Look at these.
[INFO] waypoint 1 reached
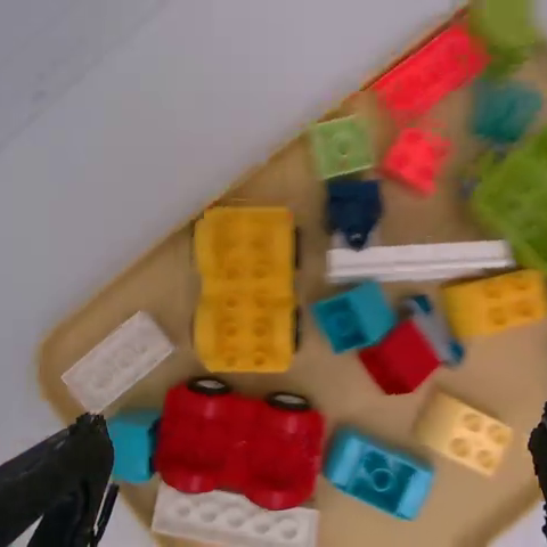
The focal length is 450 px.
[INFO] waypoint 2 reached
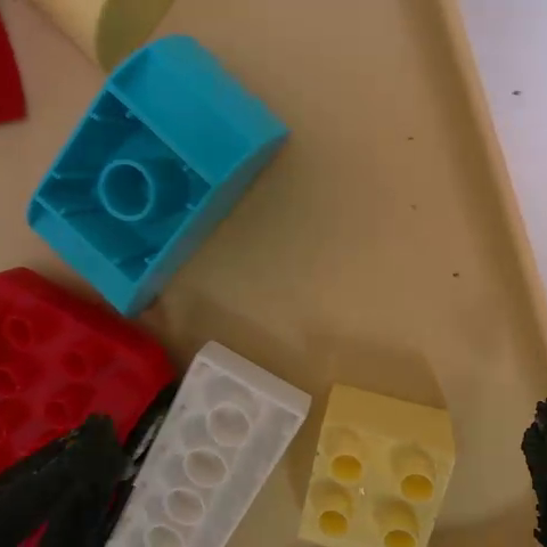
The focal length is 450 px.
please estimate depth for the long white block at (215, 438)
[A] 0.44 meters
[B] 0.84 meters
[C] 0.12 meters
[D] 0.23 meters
C
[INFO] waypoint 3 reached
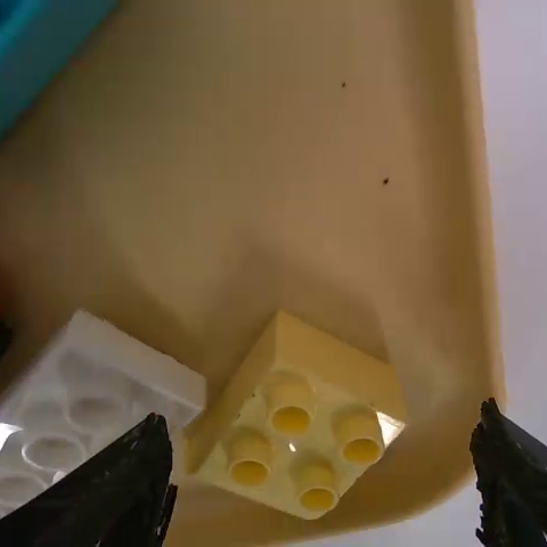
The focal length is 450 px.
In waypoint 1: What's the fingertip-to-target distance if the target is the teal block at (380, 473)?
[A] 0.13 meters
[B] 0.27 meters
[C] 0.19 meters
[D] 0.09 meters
C
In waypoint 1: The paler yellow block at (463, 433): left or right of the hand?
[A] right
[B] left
A
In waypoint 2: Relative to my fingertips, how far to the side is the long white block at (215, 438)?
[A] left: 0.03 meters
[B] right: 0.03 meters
A
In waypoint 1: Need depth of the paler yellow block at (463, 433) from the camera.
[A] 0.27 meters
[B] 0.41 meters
A
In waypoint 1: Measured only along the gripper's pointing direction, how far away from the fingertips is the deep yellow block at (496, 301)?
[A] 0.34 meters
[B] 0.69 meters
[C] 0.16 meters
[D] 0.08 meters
C
